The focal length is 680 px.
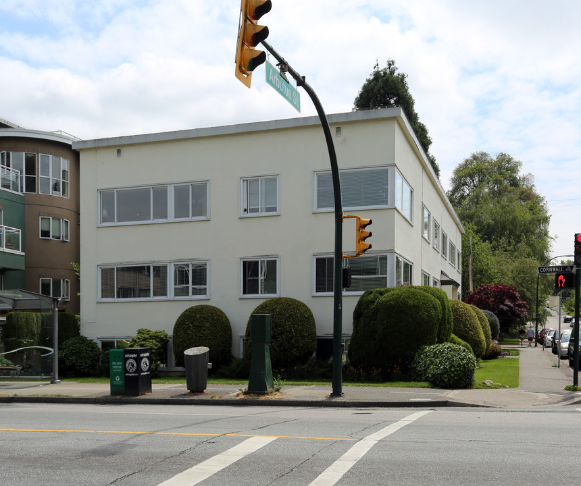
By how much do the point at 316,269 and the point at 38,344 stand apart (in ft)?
29.0

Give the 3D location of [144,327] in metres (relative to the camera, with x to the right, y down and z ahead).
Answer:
(-5.07, 2.93, 23.70)

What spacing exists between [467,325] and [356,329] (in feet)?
23.4

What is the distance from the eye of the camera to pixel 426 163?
2641 cm

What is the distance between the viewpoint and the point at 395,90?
2112 inches

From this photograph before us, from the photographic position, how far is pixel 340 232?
1477cm

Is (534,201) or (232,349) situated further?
(534,201)

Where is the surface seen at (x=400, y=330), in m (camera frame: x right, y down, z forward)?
(3.01, 2.40, 18.64)

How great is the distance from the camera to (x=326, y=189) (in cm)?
2177

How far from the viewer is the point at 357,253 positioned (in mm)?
14789

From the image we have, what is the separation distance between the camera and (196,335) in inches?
845

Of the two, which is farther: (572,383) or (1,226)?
(1,226)

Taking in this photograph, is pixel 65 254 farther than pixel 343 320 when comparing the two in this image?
Yes

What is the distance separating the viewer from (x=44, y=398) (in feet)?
53.0

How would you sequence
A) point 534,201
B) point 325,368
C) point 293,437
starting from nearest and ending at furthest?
point 293,437, point 325,368, point 534,201

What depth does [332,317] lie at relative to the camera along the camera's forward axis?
21.2 m

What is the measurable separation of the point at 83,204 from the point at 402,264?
38.4 ft

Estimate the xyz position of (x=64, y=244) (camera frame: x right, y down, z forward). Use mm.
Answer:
(-11725, 53, 35312)

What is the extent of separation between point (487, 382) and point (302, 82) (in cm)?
929

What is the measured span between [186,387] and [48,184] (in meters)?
20.7

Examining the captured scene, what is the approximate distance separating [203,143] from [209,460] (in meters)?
17.1

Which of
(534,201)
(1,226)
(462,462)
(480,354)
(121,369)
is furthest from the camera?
(534,201)

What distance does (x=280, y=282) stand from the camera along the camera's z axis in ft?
72.3
